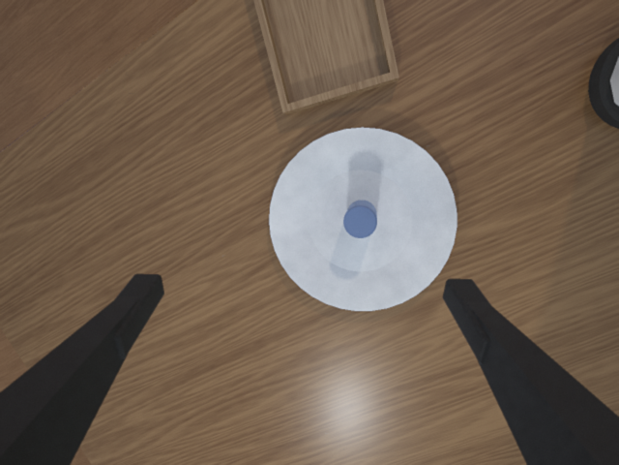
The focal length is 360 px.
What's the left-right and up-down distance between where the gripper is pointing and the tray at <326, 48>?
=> Move the gripper 2.0 centimetres right and 8.7 centimetres up.
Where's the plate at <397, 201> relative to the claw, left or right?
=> Looks like right.
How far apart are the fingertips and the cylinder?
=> The gap is 22.0 centimetres.
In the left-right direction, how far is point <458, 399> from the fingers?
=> From here, 17.8 centimetres right.
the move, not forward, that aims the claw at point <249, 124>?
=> The move is 6.4 centimetres left and 1.3 centimetres up.
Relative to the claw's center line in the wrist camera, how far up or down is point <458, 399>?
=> 28.1 centimetres down in the tool frame.
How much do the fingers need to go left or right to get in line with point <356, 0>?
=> My estimate is 4.9 centimetres right.
